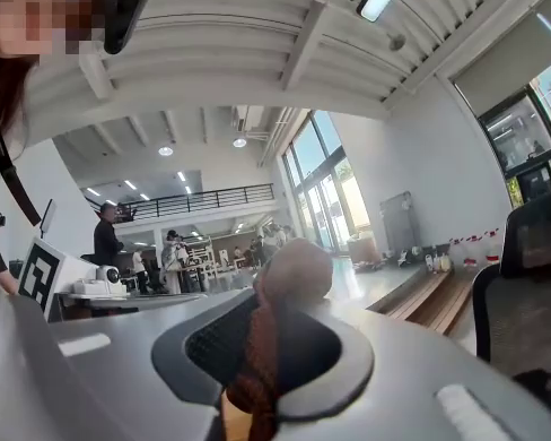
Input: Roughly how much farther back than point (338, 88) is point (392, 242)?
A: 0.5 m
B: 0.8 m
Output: B
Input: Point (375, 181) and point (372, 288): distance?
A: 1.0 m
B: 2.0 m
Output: B
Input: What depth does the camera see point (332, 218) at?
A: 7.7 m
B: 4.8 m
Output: B
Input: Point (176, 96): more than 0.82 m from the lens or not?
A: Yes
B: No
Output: A
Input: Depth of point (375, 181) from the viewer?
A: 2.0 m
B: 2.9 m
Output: B
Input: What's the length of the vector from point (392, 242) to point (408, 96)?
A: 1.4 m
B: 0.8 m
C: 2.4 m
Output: C
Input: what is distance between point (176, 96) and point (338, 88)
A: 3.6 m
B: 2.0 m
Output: B
